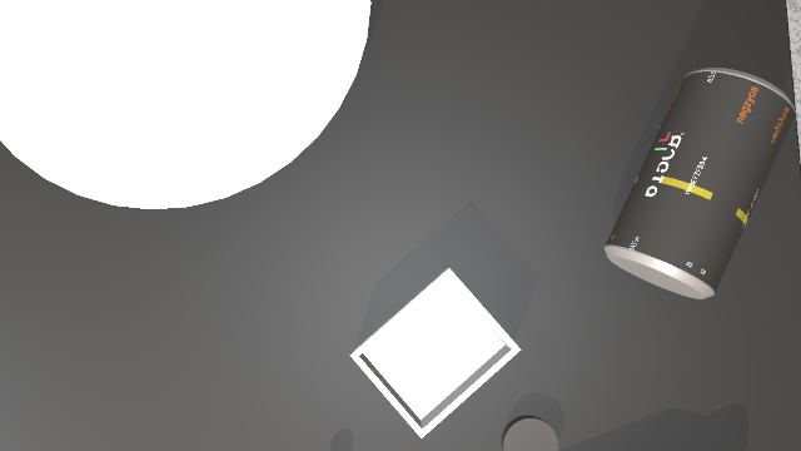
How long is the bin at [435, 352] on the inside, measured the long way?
About 70mm
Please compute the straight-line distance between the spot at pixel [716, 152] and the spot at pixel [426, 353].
About 205mm
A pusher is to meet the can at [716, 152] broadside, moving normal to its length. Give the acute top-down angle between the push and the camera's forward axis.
About 64 degrees
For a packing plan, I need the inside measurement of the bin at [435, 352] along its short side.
About 56mm
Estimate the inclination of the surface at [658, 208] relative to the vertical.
About 49 degrees
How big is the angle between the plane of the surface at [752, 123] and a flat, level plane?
About 6 degrees
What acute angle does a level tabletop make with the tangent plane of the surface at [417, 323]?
About 0 degrees
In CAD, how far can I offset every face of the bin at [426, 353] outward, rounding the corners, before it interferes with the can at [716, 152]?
About 76mm
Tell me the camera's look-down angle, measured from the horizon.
About 86 degrees
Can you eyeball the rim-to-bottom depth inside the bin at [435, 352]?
About 29mm
